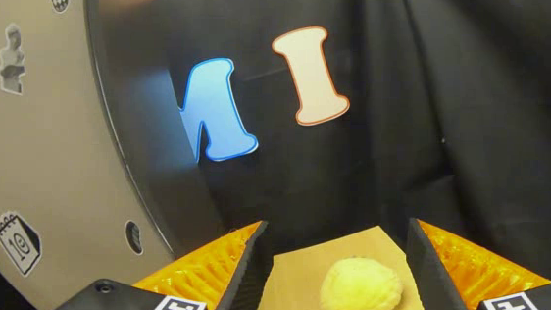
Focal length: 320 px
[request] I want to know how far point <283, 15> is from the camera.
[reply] Around 81.5 cm.
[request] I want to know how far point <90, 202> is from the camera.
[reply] Around 27.1 cm.
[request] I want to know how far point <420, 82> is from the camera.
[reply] Around 78.9 cm.
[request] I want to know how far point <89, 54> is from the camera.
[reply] Around 30.2 cm.
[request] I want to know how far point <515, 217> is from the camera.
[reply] Around 60.9 cm.
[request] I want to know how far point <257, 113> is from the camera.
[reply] Around 84.2 cm.
